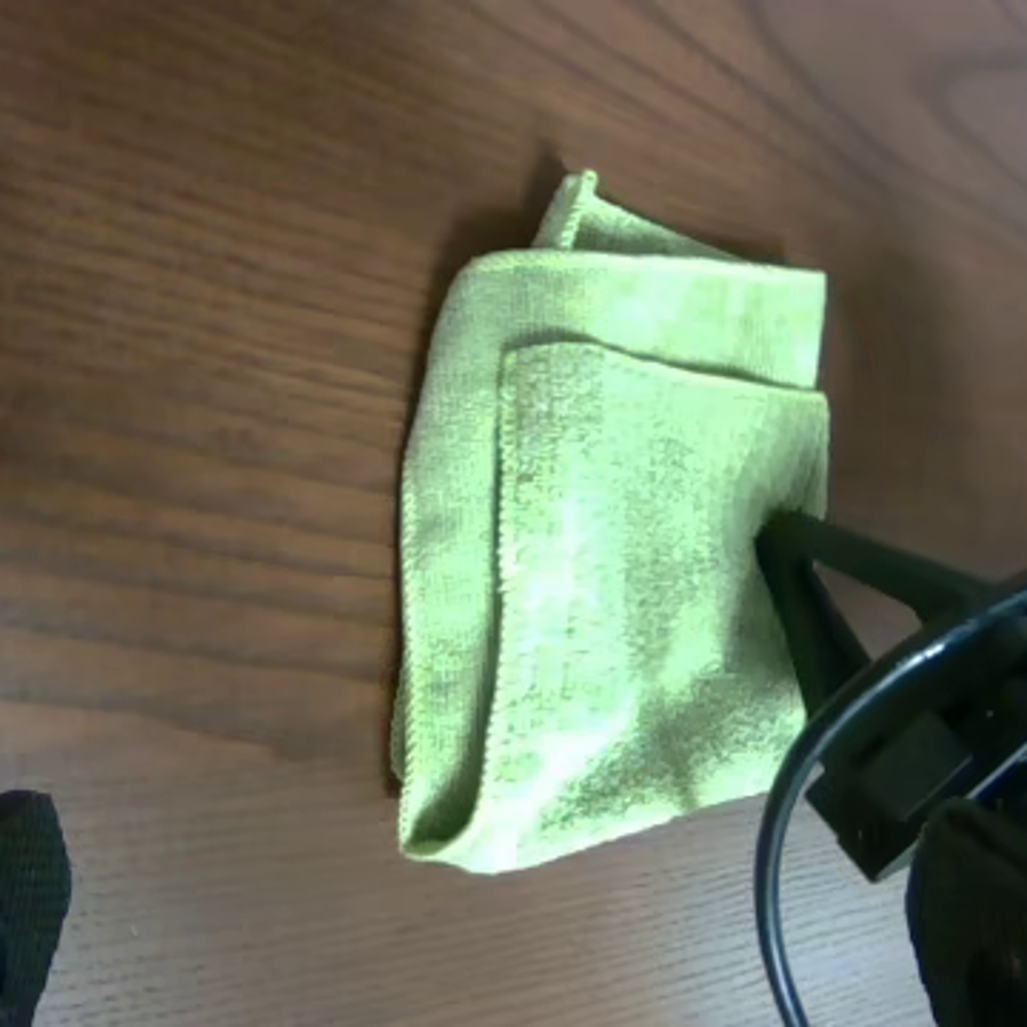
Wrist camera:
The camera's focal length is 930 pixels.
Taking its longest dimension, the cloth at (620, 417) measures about 18.5 centimeters.
